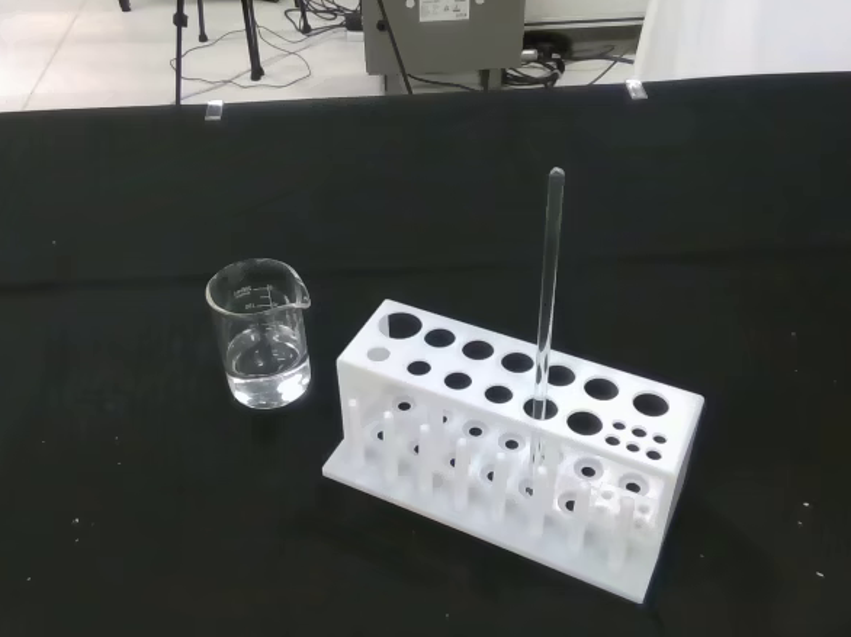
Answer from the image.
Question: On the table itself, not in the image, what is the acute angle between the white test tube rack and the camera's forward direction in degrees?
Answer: 62

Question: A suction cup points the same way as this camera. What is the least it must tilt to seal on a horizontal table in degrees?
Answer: 49

